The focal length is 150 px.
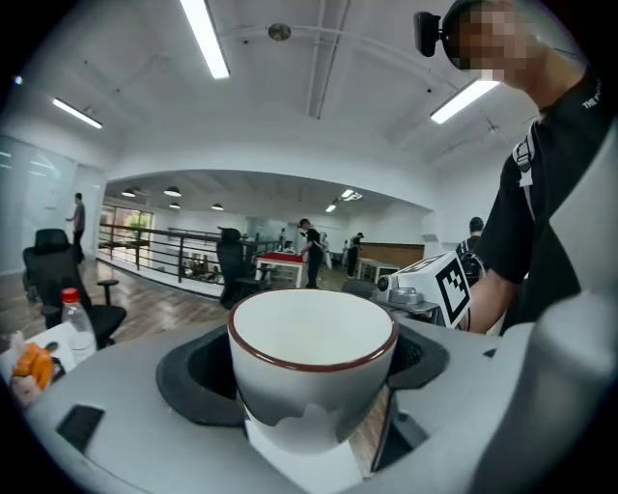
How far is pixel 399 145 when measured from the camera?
2.29 m

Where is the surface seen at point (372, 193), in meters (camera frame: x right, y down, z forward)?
(1.128, -0.973, 2.486)

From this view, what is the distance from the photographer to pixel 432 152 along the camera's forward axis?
2.20 meters

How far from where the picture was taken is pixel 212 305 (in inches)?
75.34

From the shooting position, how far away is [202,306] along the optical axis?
1.80 m

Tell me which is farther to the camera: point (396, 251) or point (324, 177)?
point (396, 251)

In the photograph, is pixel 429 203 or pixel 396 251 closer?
pixel 429 203

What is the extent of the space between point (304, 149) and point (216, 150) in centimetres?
157.8

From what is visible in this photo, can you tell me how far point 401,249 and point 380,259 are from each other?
831 mm

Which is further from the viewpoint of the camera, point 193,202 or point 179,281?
point 193,202

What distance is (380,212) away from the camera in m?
4.61

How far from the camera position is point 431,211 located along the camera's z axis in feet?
8.51

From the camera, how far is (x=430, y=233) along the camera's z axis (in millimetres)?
2570

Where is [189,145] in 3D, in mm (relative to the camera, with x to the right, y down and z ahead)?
(-2317, -1934, 1964)

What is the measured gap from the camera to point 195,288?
2.14m

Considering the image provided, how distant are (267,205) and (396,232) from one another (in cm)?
390.5

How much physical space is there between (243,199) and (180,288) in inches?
121.11

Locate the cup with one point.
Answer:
(311, 381)
